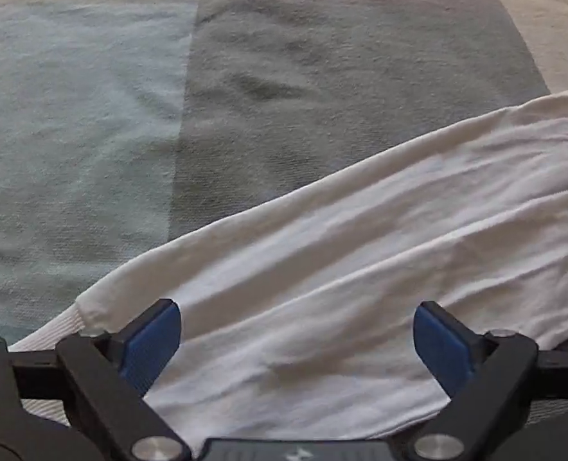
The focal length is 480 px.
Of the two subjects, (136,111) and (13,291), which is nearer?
(13,291)

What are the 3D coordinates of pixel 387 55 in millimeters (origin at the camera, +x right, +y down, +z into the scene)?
(65, -111, 286)

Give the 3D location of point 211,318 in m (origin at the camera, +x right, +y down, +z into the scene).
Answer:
(-0.030, 0.036, 0.192)

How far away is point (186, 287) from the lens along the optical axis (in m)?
0.197

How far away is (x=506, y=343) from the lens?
0.095 metres

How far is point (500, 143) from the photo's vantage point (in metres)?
0.249

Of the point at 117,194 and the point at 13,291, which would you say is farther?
the point at 117,194

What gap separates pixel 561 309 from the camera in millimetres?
197

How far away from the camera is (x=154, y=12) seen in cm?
29.6

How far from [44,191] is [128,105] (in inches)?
2.67

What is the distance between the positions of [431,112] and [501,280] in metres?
0.110

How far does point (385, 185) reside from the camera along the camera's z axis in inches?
9.02

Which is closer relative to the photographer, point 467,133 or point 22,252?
point 22,252

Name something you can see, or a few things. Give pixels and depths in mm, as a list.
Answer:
- striped bedspread [188, 33]: 286 mm

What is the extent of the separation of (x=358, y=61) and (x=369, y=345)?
0.176m

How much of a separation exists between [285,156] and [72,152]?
0.111m

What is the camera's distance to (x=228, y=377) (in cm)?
17.9

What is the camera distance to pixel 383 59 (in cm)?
28.3
